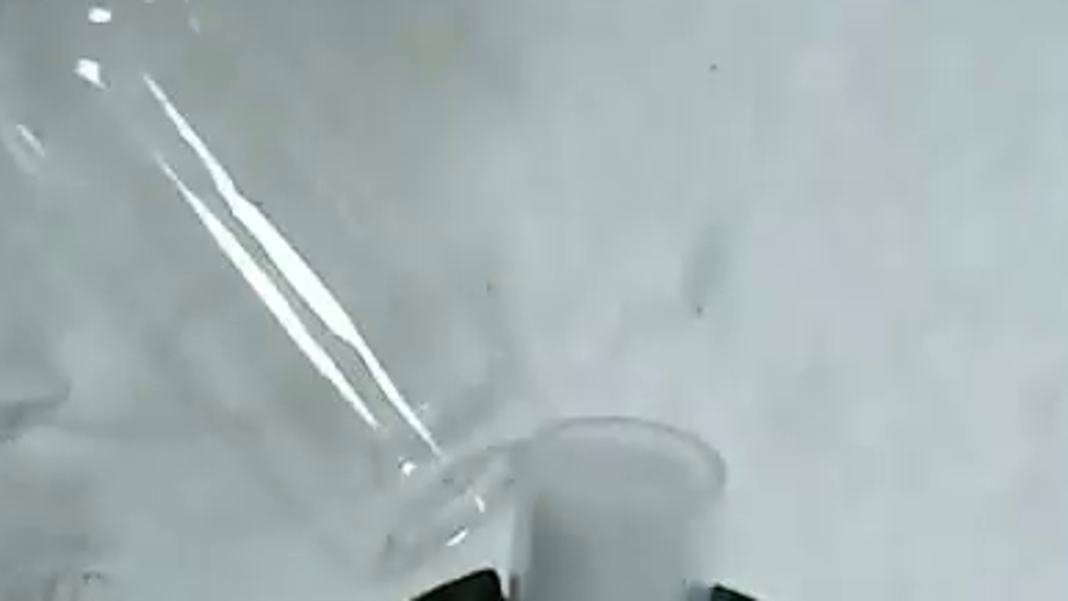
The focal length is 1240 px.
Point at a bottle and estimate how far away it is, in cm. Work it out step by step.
Pixel: (352, 378)
Edge pixels: (72, 268), (280, 80)
Apparent size = √((280 − 72)² + (268 − 80)²) = 280 px
Real size ≈ 4.6 cm
Depth = focal length × real size ÷ apparent size = 1240 × 4.6 ÷ 280 = 20.4 cm
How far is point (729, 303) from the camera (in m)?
0.201
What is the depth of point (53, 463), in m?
0.211
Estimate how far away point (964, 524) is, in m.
0.218
